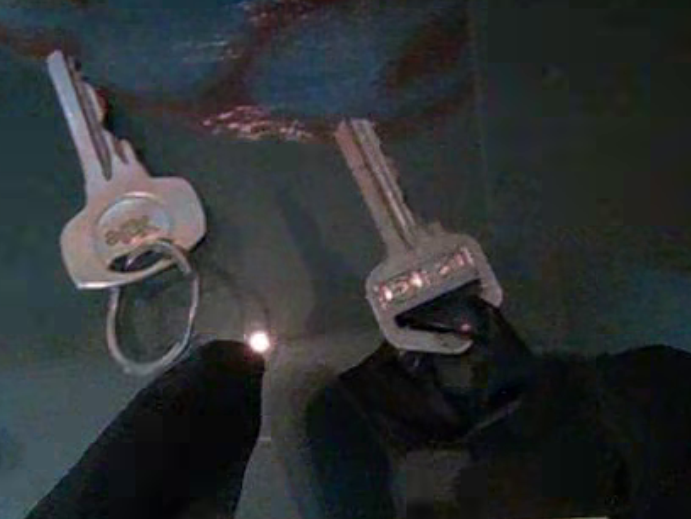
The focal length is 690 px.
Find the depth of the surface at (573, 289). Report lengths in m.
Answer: 0.123 meters
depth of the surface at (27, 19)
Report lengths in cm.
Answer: 17.4 centimeters
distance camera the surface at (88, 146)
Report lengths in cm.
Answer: 15.1 centimeters
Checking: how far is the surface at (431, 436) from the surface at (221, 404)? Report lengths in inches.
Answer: 1.8 inches
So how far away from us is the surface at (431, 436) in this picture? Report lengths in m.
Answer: 0.115 meters
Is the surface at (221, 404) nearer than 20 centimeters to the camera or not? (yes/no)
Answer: yes
